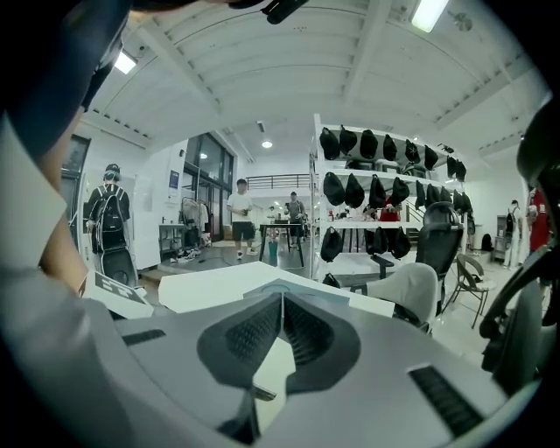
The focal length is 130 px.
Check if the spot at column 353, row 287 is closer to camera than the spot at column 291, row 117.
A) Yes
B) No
A
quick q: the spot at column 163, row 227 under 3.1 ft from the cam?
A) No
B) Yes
A
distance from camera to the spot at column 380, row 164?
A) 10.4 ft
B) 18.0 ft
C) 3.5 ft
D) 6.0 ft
C
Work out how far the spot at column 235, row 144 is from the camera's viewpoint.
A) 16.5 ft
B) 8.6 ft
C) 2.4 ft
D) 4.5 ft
A
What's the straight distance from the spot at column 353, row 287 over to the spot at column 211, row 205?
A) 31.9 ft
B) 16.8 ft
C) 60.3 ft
B
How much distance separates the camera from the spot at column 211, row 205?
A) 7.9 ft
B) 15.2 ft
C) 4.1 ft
B
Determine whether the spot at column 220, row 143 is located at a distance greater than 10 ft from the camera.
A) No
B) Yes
B
